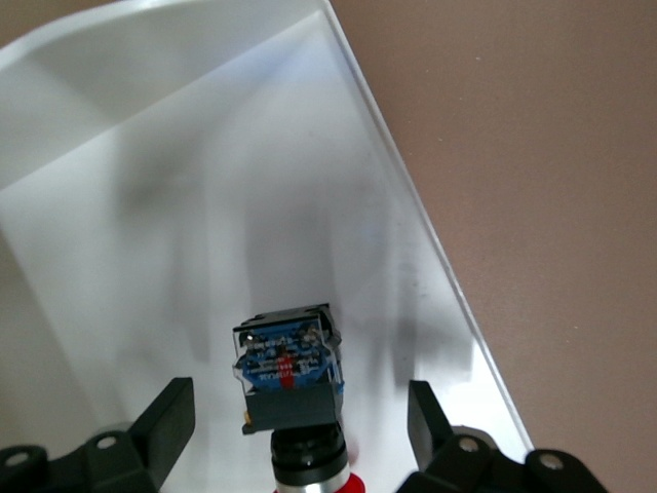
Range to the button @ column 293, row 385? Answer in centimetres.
14.0

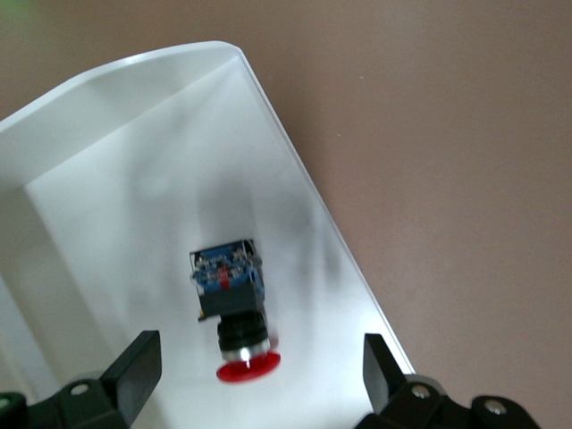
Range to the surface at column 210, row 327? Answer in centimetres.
22.5

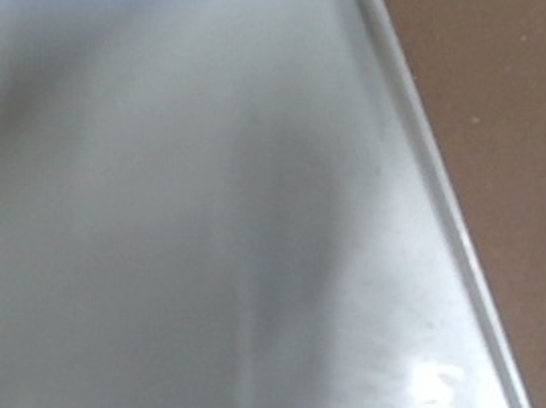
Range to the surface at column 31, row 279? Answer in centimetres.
16.0

